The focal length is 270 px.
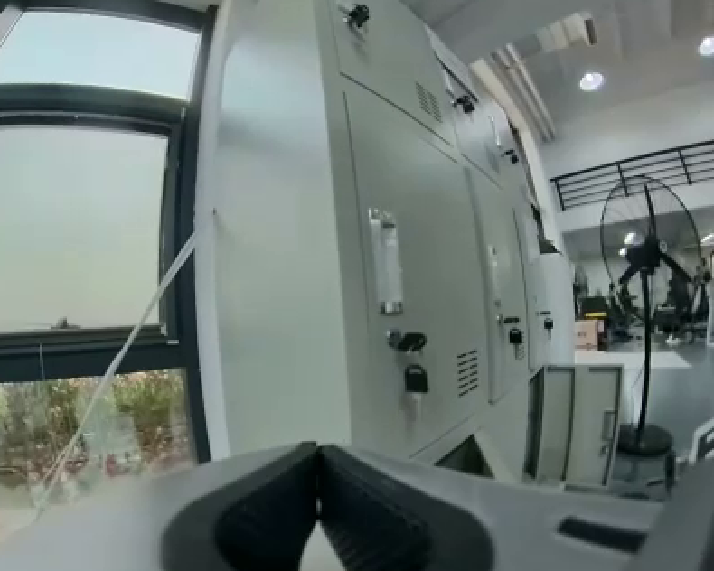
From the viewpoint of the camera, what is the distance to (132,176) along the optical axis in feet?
2.30

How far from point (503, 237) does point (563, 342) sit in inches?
22.03

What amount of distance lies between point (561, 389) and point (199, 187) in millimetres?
1296

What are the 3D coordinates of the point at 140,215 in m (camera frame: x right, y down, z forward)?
(-0.694, -0.242, 0.713)

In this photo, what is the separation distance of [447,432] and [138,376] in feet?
2.79

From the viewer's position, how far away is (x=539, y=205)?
16.532ft

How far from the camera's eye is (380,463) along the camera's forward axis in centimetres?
8.2

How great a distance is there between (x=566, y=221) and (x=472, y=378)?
21.519 ft

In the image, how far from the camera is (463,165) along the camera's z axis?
0.47 m

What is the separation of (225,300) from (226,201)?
0.646ft

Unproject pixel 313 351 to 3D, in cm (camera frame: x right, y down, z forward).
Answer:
(-4.2, 6.5, 25.8)

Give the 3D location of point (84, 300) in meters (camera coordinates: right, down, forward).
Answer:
(-0.805, 0.031, 0.575)

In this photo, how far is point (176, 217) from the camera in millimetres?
723

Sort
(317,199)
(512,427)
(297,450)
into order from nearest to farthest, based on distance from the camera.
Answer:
(297,450) < (317,199) < (512,427)

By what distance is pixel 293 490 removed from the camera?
0.256 ft

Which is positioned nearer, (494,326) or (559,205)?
(494,326)

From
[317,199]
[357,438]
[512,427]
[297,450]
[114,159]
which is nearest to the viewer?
[297,450]

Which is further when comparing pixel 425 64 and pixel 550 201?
pixel 550 201

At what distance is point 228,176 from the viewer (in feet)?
1.59

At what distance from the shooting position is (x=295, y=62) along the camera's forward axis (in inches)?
11.69

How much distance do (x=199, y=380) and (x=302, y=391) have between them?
0.60m

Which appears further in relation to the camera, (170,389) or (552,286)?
(552,286)

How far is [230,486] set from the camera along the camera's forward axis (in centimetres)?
5.9
